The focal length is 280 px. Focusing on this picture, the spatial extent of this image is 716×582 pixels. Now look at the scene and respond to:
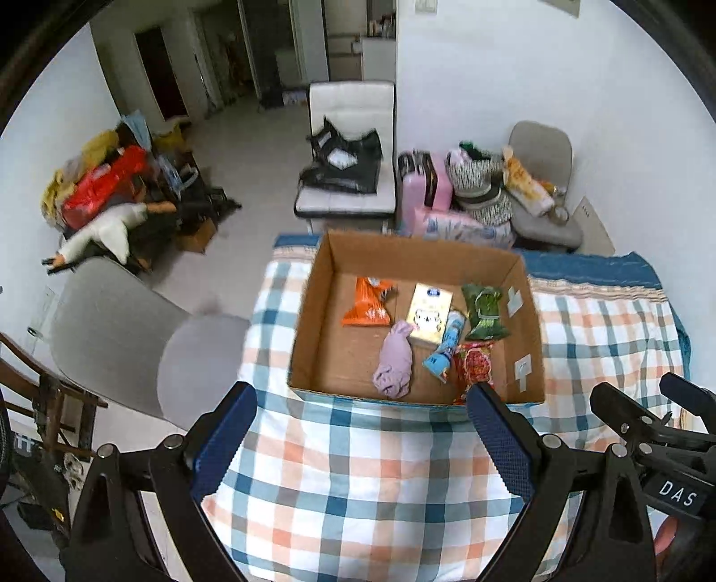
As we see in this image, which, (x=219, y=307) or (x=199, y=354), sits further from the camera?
(x=219, y=307)

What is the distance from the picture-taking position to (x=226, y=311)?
1344 millimetres

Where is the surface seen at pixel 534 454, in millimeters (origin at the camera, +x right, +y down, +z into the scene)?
(52, 45, 61)

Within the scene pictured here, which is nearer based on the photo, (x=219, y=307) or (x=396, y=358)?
(x=396, y=358)

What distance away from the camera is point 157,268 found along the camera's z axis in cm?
152.4

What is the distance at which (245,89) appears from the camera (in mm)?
3362

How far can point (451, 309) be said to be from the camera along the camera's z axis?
454mm

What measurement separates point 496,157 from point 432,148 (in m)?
0.332

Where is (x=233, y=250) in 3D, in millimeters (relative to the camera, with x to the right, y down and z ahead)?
(-794, -342, 1557)

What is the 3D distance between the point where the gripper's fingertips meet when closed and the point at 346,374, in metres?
0.296

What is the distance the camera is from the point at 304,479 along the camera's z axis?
13.35 inches

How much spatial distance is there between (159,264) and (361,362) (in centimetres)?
184.2

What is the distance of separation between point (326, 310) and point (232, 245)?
1393 millimetres

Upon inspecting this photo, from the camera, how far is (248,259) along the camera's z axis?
59.48 inches

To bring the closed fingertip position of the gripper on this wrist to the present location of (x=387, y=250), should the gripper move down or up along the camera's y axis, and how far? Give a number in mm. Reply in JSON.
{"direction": "up", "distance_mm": 126}

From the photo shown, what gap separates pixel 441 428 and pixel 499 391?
0.122 metres

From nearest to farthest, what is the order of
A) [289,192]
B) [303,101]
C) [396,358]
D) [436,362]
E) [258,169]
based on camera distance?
[436,362] < [396,358] < [289,192] < [258,169] < [303,101]

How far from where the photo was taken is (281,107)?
111.48 inches

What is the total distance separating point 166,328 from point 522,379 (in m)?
1.004

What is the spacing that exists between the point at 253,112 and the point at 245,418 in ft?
13.361

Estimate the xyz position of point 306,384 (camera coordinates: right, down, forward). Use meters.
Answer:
(-0.079, 0.116, 0.384)

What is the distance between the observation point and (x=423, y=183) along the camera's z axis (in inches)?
42.48

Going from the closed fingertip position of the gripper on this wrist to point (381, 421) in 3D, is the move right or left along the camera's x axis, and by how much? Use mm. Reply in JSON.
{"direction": "right", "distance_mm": 30}

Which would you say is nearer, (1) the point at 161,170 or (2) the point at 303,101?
(1) the point at 161,170

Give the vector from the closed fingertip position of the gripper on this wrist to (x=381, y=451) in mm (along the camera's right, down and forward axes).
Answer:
(29, 173, 217)

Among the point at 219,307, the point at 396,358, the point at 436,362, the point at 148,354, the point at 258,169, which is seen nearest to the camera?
the point at 436,362

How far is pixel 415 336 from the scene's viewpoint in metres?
0.410
